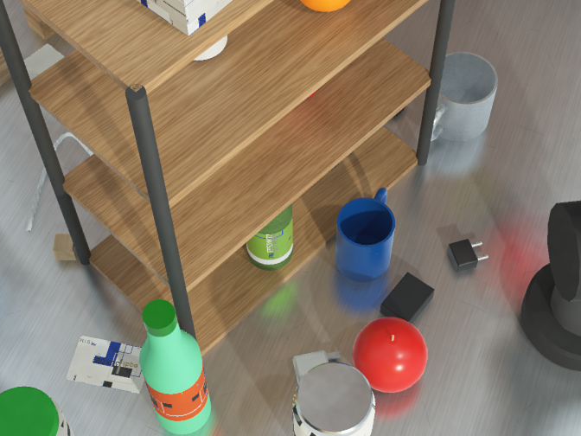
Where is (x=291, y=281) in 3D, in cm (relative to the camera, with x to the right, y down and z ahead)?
(0.2, 7.5, 122.8)

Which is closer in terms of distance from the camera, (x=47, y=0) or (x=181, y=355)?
(x=47, y=0)

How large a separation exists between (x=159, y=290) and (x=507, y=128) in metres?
0.49

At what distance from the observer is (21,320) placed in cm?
120.5

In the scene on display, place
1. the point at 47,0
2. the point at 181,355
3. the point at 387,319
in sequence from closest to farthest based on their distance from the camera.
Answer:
the point at 47,0, the point at 181,355, the point at 387,319

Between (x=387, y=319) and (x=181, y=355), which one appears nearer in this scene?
(x=181, y=355)

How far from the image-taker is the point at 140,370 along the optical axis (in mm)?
1170

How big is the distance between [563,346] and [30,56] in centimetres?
75.4

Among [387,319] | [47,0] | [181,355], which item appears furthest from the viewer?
[387,319]

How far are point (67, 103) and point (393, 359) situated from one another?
426 mm

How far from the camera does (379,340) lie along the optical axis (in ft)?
3.63

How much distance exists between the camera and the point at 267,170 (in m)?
1.11

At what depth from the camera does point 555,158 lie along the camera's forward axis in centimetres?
131.6

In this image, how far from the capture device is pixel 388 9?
3.328 feet

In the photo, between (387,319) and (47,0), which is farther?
(387,319)

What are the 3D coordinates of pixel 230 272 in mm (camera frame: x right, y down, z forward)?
(-70, 64, 1223)

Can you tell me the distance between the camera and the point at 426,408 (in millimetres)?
1143

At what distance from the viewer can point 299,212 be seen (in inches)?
49.82

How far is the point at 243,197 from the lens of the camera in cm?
109.0

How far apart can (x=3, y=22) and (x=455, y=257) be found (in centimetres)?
58.9

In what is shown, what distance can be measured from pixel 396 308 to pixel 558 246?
20.8cm

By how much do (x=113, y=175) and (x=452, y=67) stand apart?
0.48m

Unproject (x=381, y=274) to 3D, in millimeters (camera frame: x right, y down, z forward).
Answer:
(107, 67, 1227)
